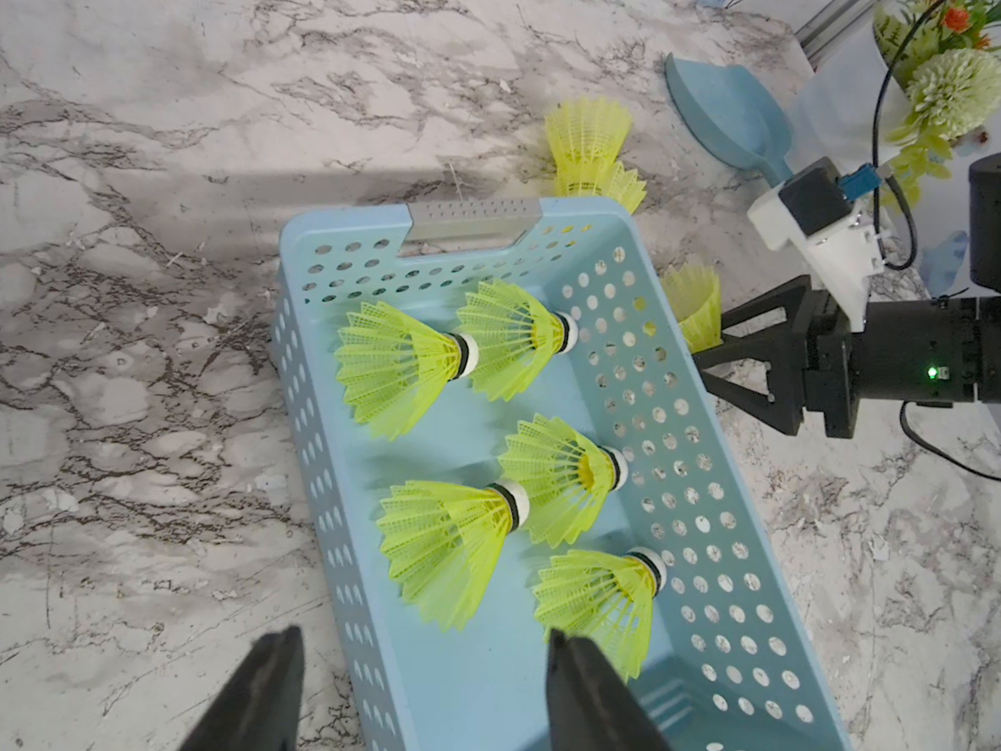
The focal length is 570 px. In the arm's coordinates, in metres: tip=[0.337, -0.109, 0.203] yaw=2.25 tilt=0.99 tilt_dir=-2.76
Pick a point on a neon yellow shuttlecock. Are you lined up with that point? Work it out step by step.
Neon yellow shuttlecock: at (443, 524)
Going straight down, the gripper lands at: (247, 642)
Gap right in the picture ≈ 0.076 m
Gap up in the picture ≈ 0.045 m
Picture right, in the arm's axes = (cos(yaw), sin(yaw)) = (cos(2.25), sin(2.25)) = (-0.628, 0.778)
Picture up, in the arm's axes = (-sin(yaw), cos(yaw)) = (-0.778, -0.628)
Move = gap right × picture right + gap up × picture up = 0.076 × (-0.628, 0.778) + 0.045 × (-0.778, -0.628) = (-0.083, 0.031) m
New position = tip + move = (0.337, -0.109) + (-0.083, 0.031) = (0.254, -0.078) m
Length of the move = √((-0.083)² + 0.031²) = 0.089 m
Lined up (within 0.02 m)? 0.089 ≥ 0.02, so no
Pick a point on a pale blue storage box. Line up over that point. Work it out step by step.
Pale blue storage box: at (731, 690)
Going straight down, the gripper lands at: (247, 642)
Gap right in the picture ≈ 0.246 m
Gap up in the picture ≈ -0.024 m
Picture right, in the arm's axes = (cos(yaw), sin(yaw)) = (cos(2.25), sin(2.25)) = (-0.628, 0.778)
Picture up, in the arm's axes = (-sin(yaw), cos(yaw)) = (-0.778, -0.628)
Move = gap right × picture right + gap up × picture up = 0.246 × (-0.628, 0.778) + (-0.024) × (-0.778, -0.628) = (-0.136, 0.206) m
New position = tip + move = (0.337, -0.109) + (-0.136, 0.206) = (0.201, 0.097) m
Length of the move = √((-0.136)² + 0.206²) = 0.247 m
Lined up to begin with (within 0.02 m)? 0.247 ≥ 0.02, so no
